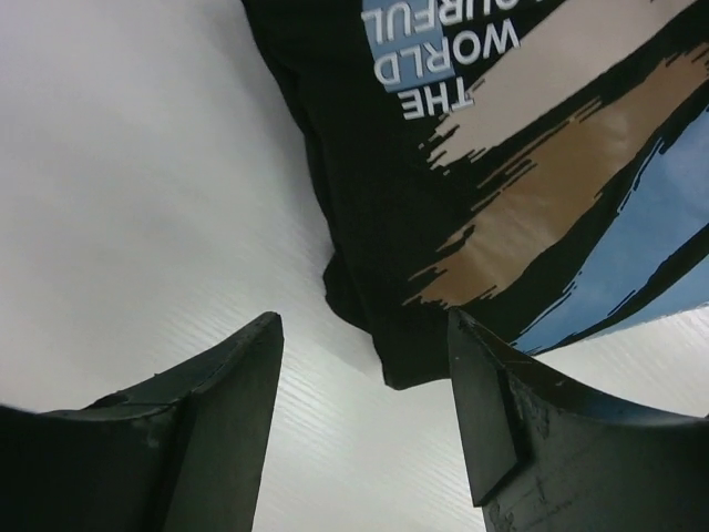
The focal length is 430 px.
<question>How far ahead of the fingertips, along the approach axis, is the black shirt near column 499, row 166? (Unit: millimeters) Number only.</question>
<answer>75</answer>
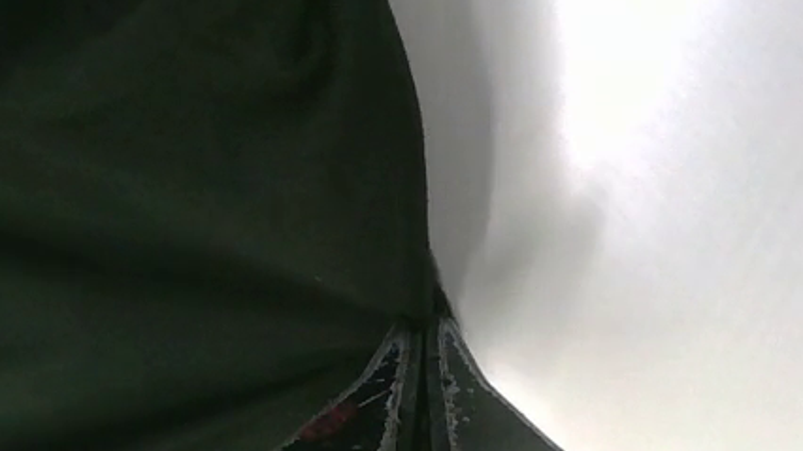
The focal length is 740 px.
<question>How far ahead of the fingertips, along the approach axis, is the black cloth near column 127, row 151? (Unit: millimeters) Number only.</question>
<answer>11</answer>
